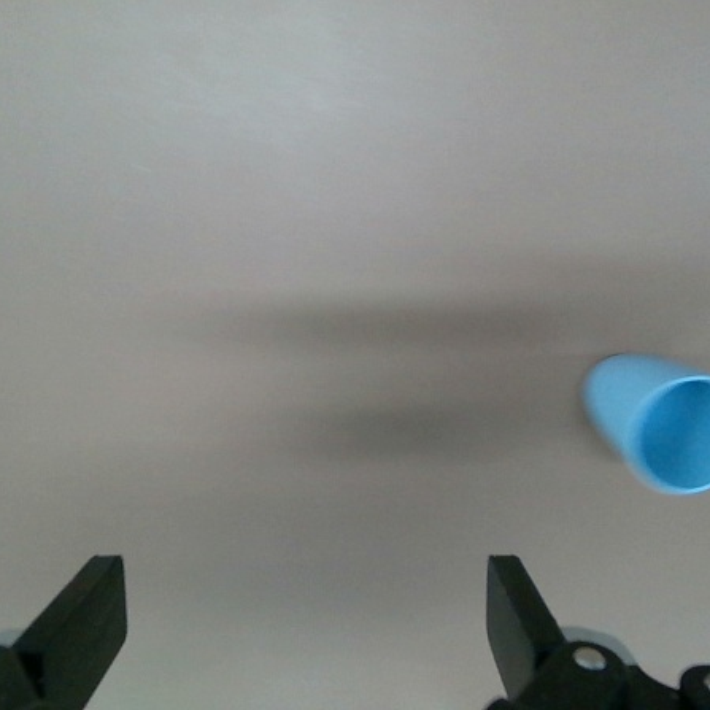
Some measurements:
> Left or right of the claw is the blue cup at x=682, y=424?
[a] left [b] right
[b] right
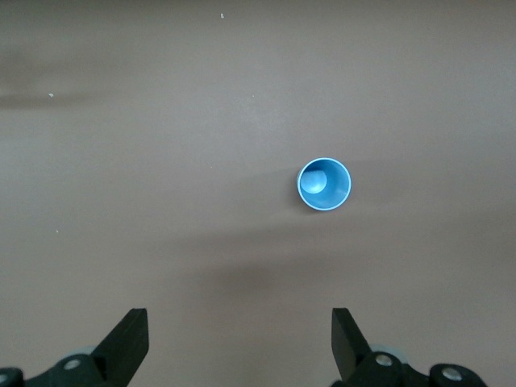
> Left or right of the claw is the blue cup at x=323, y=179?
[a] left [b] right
[b] right
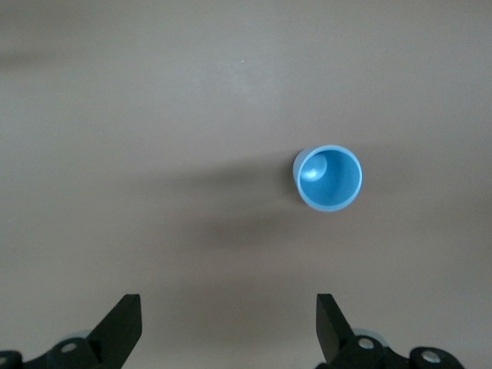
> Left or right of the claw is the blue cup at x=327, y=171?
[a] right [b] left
[a] right
